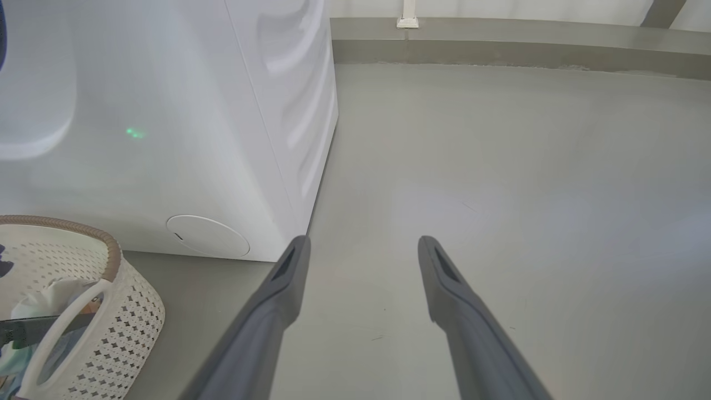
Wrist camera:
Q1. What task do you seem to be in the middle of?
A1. I seem to be doing laundry with a basket beside a white washing machine.

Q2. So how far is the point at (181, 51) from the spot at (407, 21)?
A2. Roughly 863 millimeters in a straight line.

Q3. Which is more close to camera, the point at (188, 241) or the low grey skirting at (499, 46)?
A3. That would be the point at (188, 241).

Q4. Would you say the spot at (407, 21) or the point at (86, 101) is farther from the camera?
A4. The farther one is the spot at (407, 21).

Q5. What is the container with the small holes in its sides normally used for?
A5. Holding laundry

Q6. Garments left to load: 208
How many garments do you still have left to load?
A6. I have 208 garments left to load.

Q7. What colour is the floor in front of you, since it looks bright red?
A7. Grey

